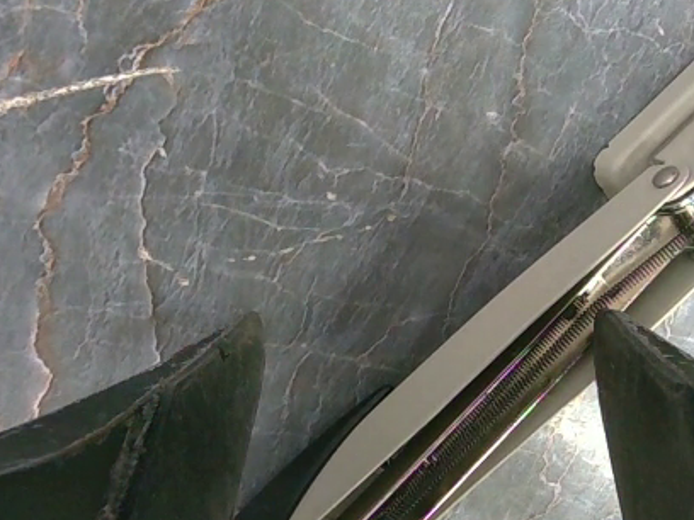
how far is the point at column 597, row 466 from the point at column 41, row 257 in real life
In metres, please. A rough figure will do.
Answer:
0.15 m
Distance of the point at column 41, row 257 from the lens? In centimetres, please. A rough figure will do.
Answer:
14 cm
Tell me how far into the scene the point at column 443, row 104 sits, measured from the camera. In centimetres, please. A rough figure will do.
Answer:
15 cm
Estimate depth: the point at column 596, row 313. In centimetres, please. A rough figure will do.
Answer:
14 cm
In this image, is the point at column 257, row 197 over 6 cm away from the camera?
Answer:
Yes
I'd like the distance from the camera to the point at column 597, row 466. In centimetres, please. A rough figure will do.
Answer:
19 cm
